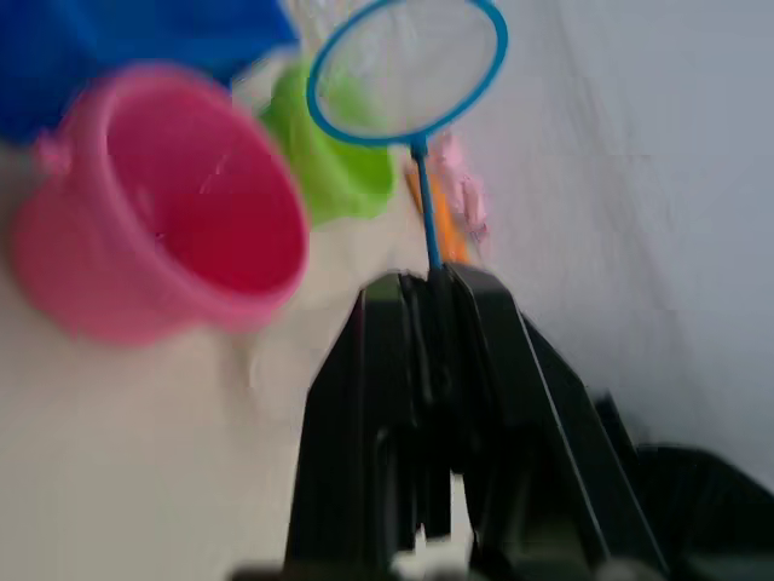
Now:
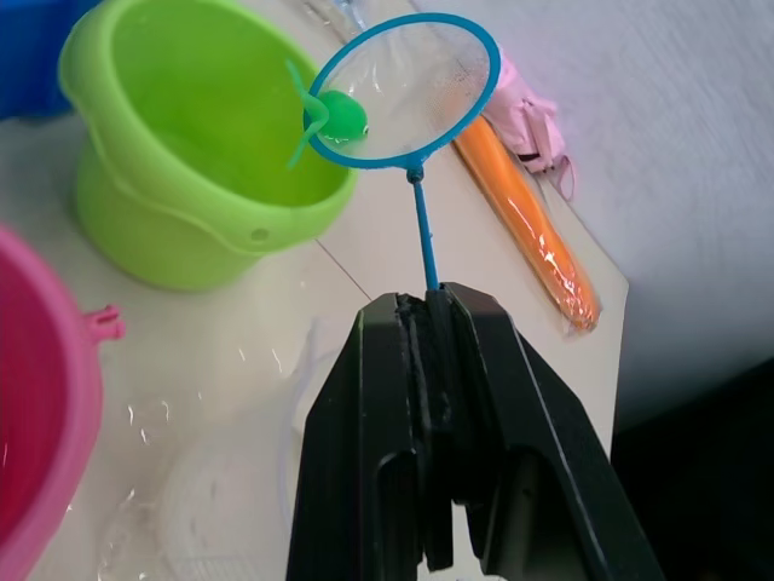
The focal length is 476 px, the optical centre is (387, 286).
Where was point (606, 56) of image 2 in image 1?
[525, 159]
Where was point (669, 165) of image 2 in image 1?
[558, 247]
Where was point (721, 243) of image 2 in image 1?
[587, 313]
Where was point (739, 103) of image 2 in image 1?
[607, 212]
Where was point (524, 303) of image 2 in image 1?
hidden
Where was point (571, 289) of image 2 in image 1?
hidden
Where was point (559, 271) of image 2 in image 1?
hidden
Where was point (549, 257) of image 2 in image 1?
hidden
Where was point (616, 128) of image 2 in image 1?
[524, 213]
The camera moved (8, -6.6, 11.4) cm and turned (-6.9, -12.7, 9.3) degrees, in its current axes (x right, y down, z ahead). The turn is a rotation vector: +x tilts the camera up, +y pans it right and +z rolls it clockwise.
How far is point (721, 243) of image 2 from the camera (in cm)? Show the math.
In image 1: (587, 313)
Lens distortion: small
Corrected for the turn = (587, 313) rotated by (6.9, 12.7, -9.3) degrees = (725, 209)
Disparity in y = 209 − 243 = -34 px
Pixels from centre = 209 − 286 = -77 px
Depth = (focal length × move down − pixels from centre × move ahead) / disparity = (476 × (-6.6) − (-77) × 11.4) / (-34) = (-3141.6 − (-877.8)) / (-34) = -2263.8 / (-34) = 66.6 cm
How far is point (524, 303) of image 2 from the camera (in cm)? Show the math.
In image 1: hidden, so can't triangulate
Depth ≈ 48.0 cm
